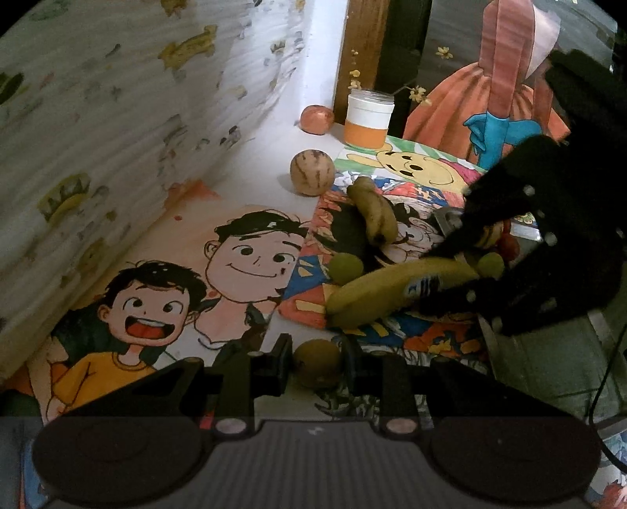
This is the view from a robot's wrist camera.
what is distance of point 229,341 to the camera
Roughly 16.6cm.
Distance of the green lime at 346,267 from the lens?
It's about 20.7cm away.
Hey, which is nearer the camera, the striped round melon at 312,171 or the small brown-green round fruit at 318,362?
The small brown-green round fruit, it seems.
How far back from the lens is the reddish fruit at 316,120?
I'd say 48.0cm.
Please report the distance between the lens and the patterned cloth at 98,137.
Roughly 11.4cm from the viewpoint.
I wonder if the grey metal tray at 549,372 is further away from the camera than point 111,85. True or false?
true
